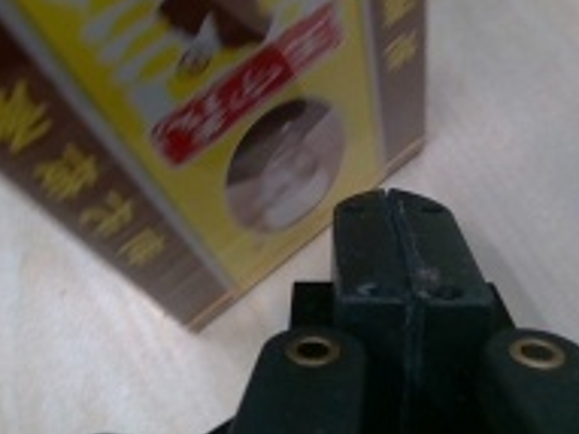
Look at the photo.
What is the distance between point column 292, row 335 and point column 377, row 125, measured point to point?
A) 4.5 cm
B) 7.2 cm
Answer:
A)
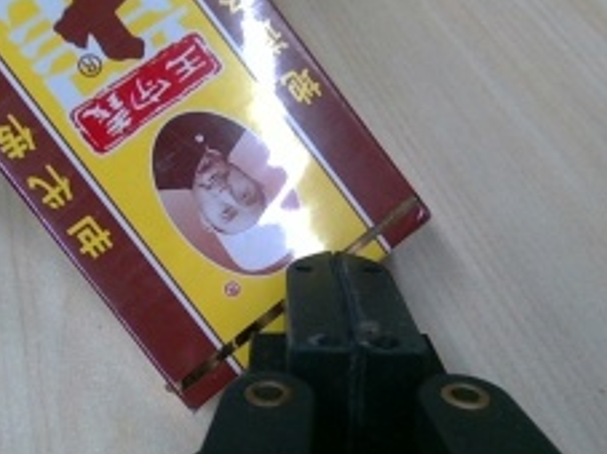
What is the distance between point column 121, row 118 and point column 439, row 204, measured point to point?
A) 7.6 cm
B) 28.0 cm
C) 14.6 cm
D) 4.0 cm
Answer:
A)
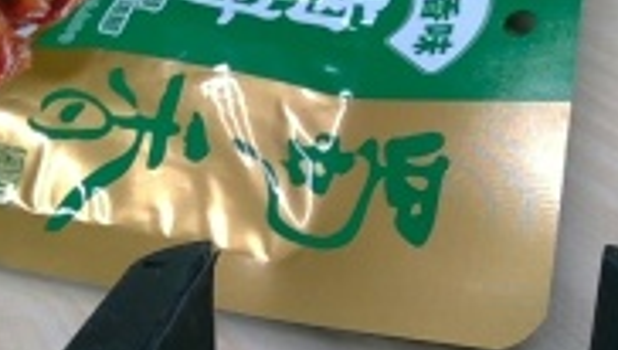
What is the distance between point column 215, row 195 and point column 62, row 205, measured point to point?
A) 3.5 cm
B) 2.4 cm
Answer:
A)
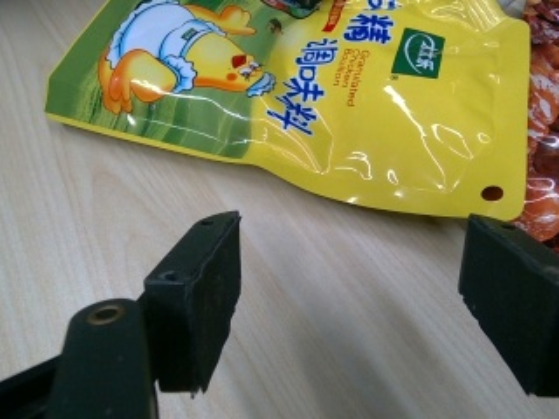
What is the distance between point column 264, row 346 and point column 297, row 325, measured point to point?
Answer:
1.3 cm
